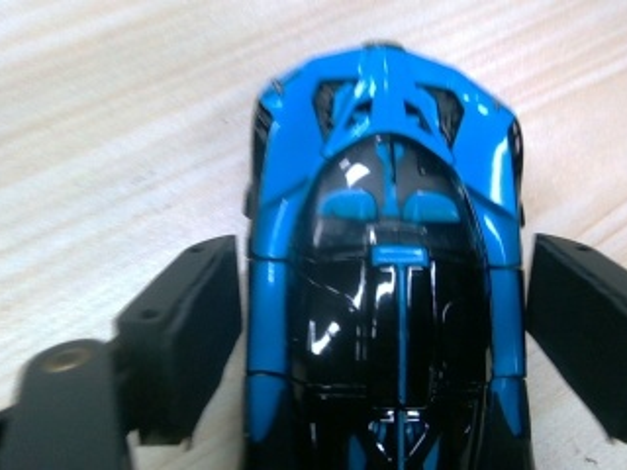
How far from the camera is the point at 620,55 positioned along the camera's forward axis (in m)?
0.134

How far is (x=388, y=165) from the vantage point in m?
0.081

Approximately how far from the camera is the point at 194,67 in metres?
0.130

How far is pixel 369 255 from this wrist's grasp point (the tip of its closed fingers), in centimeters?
3.7

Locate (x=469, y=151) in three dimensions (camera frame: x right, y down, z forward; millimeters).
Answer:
(32, -17, 84)

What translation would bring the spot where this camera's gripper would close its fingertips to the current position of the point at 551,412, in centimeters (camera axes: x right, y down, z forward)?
(4.8, 4.2, 0.1)

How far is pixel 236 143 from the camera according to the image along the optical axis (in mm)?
126

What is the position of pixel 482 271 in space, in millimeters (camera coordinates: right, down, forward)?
(32, 7, 78)

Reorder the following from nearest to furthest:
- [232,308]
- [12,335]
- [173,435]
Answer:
[173,435] < [232,308] < [12,335]

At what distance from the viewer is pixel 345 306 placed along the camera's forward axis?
0.074 metres

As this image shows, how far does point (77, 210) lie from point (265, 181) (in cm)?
6.7

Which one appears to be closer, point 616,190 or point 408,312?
point 408,312

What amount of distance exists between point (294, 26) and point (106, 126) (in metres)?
0.064

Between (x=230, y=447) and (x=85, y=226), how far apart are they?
0.234ft

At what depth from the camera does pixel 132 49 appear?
0.430 ft

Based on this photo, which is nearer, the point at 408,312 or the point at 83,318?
the point at 408,312

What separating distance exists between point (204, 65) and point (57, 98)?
43mm

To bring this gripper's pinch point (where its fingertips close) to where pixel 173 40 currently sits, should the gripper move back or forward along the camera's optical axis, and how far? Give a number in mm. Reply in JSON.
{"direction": "forward", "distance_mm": 20}

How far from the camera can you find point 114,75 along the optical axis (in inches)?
5.10

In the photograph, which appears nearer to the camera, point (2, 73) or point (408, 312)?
point (408, 312)

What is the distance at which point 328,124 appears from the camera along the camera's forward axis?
85 mm

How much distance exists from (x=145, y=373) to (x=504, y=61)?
0.134 m

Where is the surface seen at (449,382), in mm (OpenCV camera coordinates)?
(24, 26, 73)

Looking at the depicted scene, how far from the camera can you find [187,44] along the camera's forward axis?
5.19 inches

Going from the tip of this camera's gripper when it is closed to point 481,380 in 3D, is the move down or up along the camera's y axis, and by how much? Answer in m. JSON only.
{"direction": "down", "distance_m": 0.020}

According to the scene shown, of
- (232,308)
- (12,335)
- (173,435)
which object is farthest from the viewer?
(12,335)
